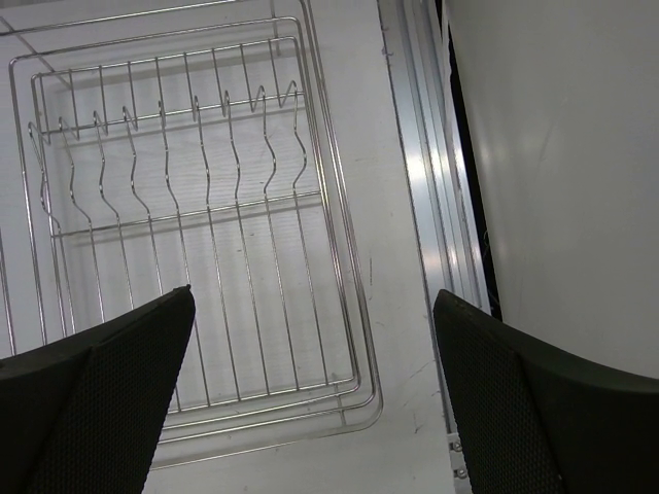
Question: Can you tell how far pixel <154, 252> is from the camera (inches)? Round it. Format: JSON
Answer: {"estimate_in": 17}

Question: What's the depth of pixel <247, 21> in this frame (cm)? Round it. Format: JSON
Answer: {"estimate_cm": 45}

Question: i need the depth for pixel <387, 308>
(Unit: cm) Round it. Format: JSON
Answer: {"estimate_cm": 43}

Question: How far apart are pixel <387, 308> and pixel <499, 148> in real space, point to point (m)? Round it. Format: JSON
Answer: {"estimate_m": 0.21}

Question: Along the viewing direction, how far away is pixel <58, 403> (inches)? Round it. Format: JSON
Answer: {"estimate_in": 3}

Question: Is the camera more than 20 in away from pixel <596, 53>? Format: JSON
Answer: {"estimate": false}

